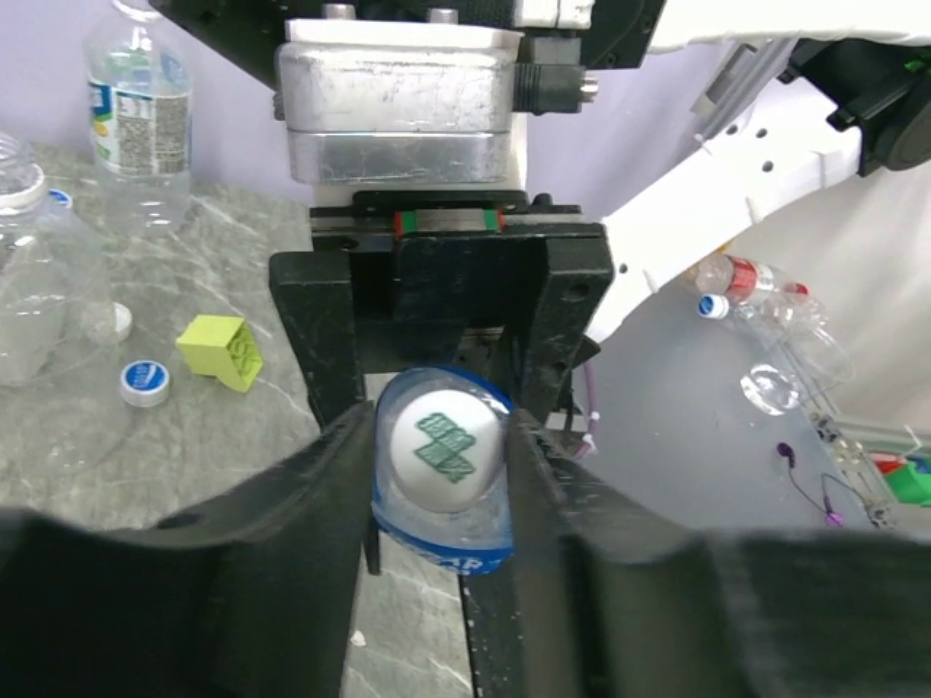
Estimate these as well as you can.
- Give the lateral move that would center the gripper on the white bottle cap located at 143,378. Give it in cm. Format: JSON Count left as positive.
- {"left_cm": 21.6}
- My fingers vs the yellow-green block: how far apart, left to right (cm)? Format: JSON Count left as positive.
- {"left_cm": 16.7}
- Along the gripper's pointing direction, how far is the fingertip plane from the yellow-green block (cm)? Format: JSON
- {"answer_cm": 17.0}
